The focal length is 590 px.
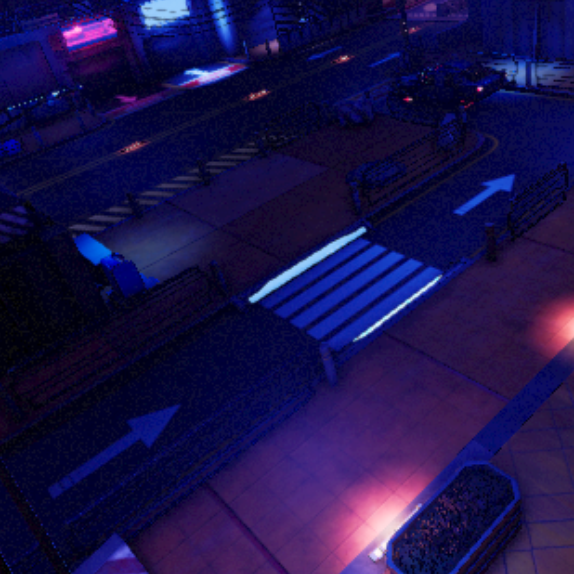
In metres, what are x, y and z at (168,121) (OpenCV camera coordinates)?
(-6.06, -8.78, 32.00)

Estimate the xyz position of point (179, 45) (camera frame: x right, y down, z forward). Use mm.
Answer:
(-7183, -16734, 41526)

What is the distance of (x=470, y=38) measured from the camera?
105ft

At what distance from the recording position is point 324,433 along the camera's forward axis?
38.3 feet

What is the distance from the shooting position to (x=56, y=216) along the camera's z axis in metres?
24.5

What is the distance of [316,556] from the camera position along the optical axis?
31.7ft

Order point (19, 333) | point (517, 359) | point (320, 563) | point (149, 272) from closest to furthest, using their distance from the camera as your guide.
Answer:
1. point (320, 563)
2. point (517, 359)
3. point (19, 333)
4. point (149, 272)

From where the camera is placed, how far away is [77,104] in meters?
36.8

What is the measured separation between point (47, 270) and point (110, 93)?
90.2 ft

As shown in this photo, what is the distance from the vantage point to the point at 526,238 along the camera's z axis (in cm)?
1520

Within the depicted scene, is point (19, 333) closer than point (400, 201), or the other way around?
point (19, 333)

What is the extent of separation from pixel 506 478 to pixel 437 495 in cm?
109

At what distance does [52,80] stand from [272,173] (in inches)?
847

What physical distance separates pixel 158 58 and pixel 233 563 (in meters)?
37.7

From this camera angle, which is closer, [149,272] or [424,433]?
[424,433]

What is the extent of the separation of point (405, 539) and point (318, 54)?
3393cm

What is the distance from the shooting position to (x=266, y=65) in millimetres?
37540

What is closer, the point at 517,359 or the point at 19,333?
the point at 517,359

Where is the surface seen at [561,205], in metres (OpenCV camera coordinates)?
(7.91, -2.34, 16.08)

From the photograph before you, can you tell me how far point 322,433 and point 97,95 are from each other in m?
34.4

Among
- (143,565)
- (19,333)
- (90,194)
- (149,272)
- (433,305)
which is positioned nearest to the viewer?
(143,565)

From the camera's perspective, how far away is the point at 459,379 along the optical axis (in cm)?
1183

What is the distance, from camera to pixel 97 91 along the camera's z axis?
3960 centimetres
